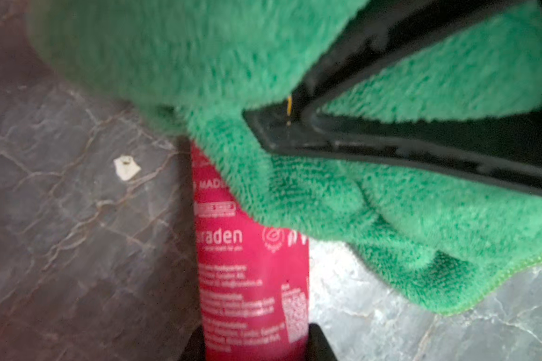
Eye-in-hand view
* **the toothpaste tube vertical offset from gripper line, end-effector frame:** Up: 29 mm.
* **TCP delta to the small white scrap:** Left: 40 mm, up: 43 mm, forward: 24 mm.
